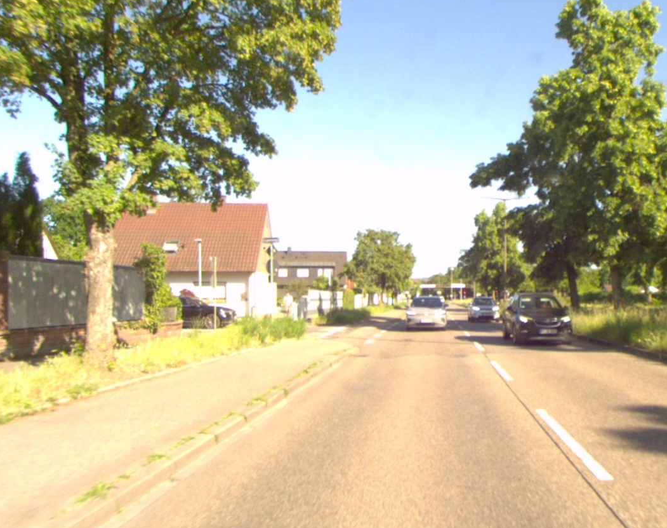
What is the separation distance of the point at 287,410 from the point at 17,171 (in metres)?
10.0

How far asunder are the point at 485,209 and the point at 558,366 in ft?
175

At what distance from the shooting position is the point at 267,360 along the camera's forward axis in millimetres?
14497

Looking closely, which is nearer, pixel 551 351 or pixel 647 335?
pixel 647 335

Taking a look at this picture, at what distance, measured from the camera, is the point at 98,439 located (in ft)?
22.4

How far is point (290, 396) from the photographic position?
9.70 m

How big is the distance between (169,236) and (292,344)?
2268 centimetres

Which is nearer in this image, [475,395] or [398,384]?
[475,395]

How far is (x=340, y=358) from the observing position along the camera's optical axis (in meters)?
15.1

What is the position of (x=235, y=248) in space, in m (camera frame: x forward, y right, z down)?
(38.54, -5.73, -0.92)

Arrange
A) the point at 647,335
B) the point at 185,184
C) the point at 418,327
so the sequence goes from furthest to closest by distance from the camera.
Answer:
the point at 418,327 > the point at 647,335 > the point at 185,184

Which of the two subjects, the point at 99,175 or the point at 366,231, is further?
the point at 366,231

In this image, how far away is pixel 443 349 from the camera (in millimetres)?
17710

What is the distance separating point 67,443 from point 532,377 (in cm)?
816

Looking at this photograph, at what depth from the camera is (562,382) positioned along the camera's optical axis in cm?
1034

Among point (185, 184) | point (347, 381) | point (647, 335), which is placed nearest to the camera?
point (185, 184)

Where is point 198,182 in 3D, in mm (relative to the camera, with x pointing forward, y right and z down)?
(12615, -2596, -1630)

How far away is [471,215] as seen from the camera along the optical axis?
2502 inches

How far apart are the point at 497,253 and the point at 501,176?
1424 inches

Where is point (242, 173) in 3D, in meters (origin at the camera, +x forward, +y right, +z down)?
(11.74, -1.59, -1.72)

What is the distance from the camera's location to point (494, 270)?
200 ft

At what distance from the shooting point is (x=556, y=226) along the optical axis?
73.1ft

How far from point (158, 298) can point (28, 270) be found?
548 cm
